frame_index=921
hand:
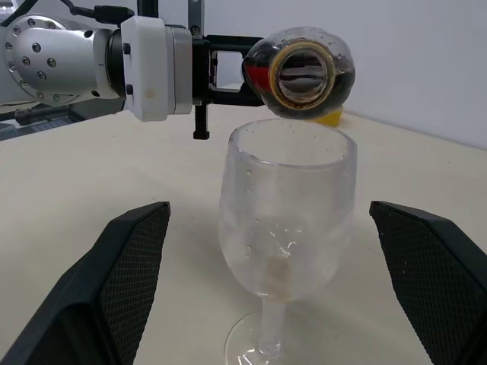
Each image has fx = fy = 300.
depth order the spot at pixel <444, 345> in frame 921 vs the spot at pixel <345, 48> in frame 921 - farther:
the spot at pixel <345, 48> in frame 921
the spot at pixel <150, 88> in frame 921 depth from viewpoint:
179 mm
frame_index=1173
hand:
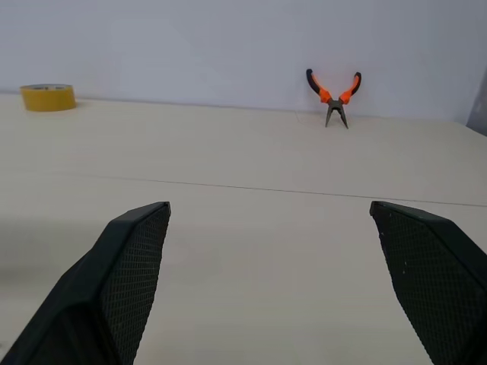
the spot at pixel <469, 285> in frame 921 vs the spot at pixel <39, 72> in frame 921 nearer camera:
the spot at pixel <469, 285> in frame 921
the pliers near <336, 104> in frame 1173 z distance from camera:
603 mm
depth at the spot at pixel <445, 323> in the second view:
67 mm
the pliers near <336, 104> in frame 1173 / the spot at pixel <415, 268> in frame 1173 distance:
574 mm
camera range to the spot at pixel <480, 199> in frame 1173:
339 mm
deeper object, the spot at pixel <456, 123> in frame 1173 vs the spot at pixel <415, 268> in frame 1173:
the spot at pixel <456, 123> in frame 1173
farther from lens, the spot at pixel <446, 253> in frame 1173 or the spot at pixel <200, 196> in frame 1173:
the spot at pixel <200, 196> in frame 1173
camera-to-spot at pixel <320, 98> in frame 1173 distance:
623 mm
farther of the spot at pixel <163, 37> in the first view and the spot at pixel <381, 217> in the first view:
the spot at pixel <163, 37> in the first view
